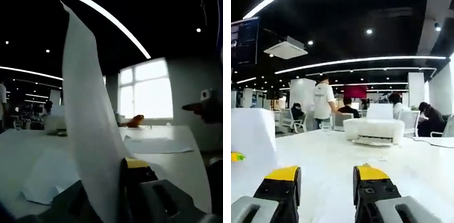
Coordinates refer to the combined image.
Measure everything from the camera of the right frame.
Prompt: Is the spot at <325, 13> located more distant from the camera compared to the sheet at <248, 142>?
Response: yes

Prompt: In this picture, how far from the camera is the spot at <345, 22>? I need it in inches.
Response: approximately 101.8 in

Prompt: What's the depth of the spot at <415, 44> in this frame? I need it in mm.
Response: approximately 3259 mm

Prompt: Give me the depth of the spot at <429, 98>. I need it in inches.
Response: approximately 225.6 in

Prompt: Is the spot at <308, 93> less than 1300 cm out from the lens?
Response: yes

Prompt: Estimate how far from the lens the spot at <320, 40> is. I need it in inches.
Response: approximately 128.9 in

